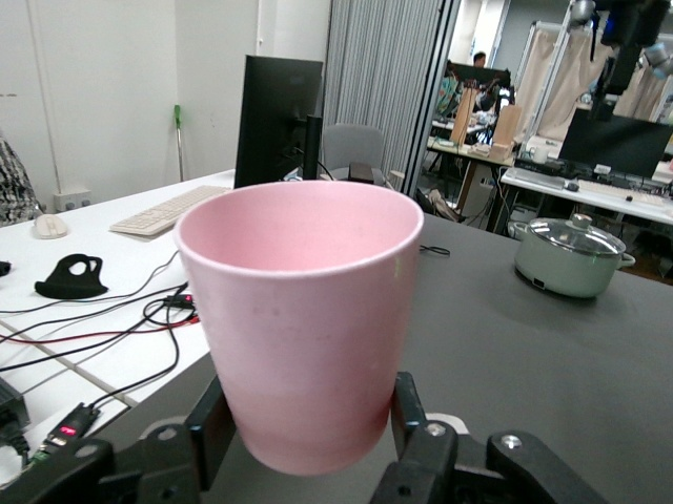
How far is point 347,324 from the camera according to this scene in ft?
0.305

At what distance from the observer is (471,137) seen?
9.607 ft

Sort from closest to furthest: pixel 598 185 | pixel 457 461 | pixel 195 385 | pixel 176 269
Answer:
pixel 457 461 → pixel 195 385 → pixel 176 269 → pixel 598 185

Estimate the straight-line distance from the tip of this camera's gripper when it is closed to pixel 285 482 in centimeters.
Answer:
40.9

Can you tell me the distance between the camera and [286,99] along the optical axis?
1029 millimetres

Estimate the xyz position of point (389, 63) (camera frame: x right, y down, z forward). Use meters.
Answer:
(0.293, -1.143, 2.399)

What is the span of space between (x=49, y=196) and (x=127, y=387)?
1.902 meters

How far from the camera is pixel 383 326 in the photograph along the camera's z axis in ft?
0.330

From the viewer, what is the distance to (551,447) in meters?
0.610

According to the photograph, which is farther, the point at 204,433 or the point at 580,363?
the point at 580,363

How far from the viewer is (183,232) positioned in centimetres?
10.7

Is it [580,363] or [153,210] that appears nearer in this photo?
[580,363]

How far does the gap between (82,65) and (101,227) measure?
1444 mm

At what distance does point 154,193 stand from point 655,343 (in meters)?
1.434

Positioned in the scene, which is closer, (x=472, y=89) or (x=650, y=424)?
(x=650, y=424)

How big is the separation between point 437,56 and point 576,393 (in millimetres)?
1089

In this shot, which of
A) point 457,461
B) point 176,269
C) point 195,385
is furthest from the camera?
point 176,269

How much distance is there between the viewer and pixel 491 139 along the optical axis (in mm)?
2859

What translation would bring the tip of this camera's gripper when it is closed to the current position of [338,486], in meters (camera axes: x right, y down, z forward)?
(0.008, 0.228, 0.345)

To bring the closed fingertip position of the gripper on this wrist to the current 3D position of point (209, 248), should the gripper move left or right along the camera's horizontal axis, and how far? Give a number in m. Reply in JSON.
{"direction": "left", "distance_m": 0.029}

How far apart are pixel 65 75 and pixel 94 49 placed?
0.202 m

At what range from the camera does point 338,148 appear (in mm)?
2358

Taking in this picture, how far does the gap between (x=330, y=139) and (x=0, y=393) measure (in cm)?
205.5

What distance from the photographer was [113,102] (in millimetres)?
2192

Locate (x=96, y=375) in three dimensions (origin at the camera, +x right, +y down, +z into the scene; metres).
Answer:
(-0.371, 0.181, 0.615)

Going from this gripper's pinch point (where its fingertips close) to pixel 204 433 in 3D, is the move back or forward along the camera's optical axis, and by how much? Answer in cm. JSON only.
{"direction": "back", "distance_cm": 4.4}

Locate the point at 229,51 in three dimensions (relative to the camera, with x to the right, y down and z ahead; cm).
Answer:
(-61.9, -115.1, 227.5)
